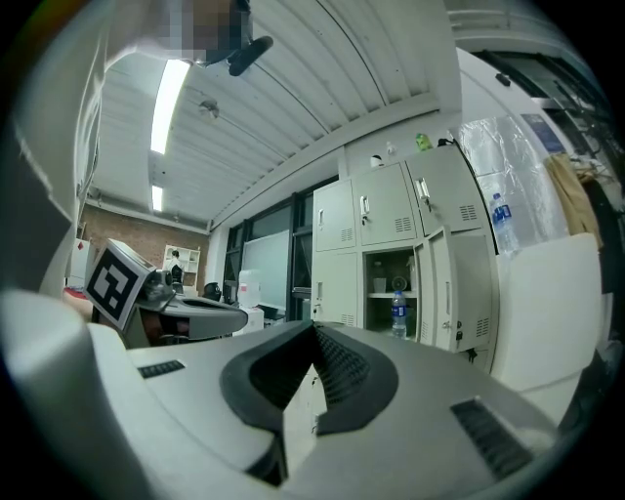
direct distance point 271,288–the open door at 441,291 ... 2.27m
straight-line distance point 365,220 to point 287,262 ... 1.44m
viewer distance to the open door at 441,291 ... 0.36m
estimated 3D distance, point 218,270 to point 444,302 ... 4.17m
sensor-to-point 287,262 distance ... 1.98m
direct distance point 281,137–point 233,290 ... 3.35m
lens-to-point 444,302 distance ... 0.33m
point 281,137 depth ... 1.55m
